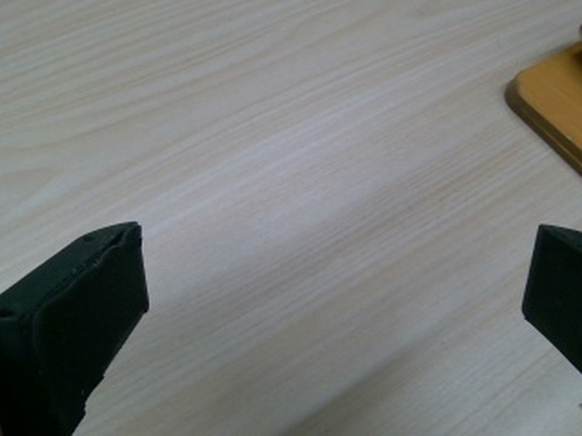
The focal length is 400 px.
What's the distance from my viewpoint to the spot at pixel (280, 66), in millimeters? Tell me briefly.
The camera is 196 mm from the spot at pixel (280, 66).

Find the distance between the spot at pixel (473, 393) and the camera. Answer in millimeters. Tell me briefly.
It's roughly 129 mm from the lens.

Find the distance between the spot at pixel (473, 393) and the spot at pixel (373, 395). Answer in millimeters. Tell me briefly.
I'd say 34 mm.

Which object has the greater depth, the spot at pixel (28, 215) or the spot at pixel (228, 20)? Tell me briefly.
The spot at pixel (228, 20) is deeper.

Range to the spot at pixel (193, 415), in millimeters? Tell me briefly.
The camera is 125 mm from the spot at pixel (193, 415).

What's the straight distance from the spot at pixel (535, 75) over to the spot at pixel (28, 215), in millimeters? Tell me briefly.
I'd say 235 mm.

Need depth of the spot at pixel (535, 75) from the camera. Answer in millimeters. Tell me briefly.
The depth is 189 mm.

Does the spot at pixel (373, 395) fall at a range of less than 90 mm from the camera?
no

